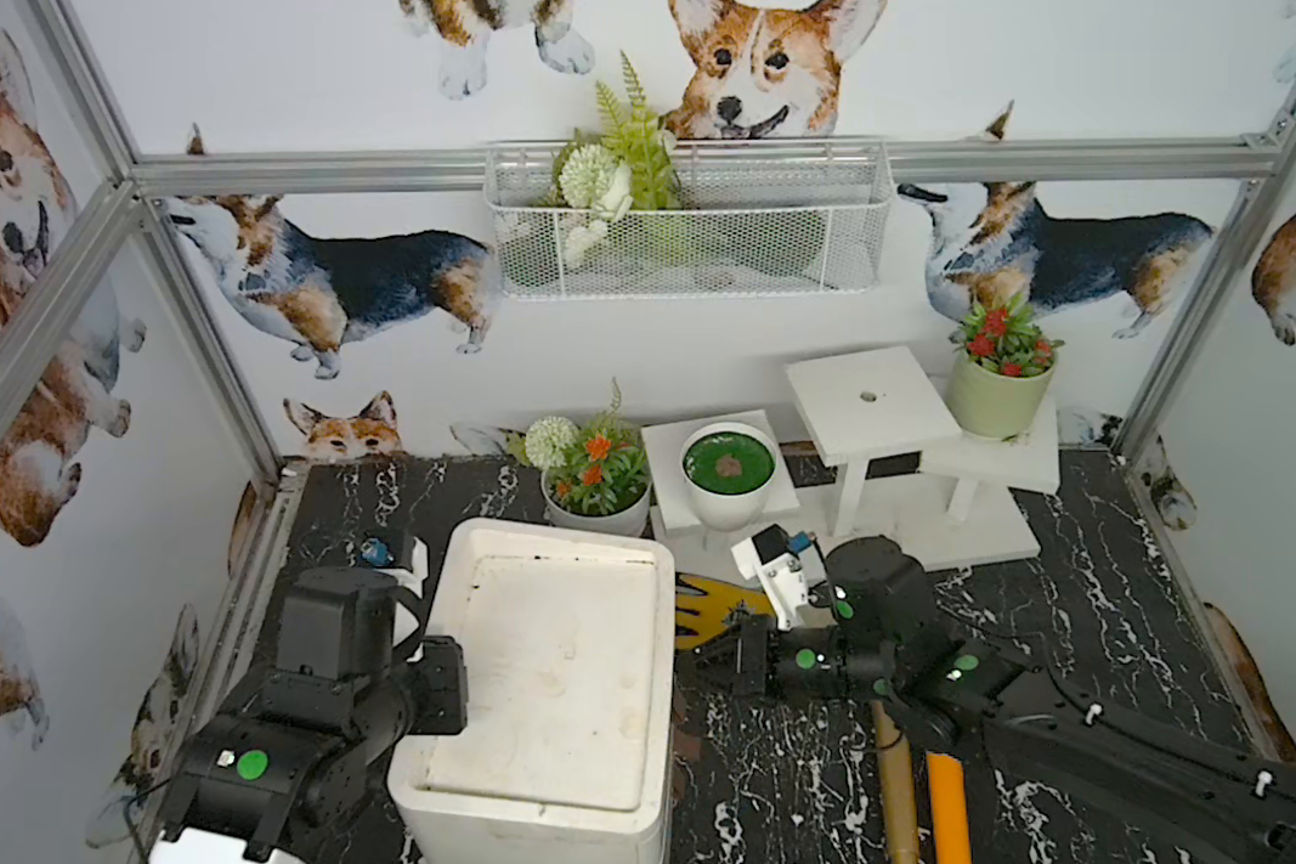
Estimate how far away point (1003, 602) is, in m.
1.087
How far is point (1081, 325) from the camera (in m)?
1.115
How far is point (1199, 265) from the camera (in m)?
1.069
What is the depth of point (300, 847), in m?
0.469
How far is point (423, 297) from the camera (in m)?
1.082
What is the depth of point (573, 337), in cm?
113.8
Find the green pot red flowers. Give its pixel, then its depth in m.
(1002, 365), 0.972 m
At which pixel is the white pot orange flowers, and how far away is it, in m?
(596, 473), 0.977 m
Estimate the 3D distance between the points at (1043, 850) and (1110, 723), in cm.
41.4
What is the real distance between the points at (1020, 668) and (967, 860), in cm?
34.3
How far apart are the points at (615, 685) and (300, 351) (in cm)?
67.7
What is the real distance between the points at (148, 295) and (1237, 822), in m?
1.109
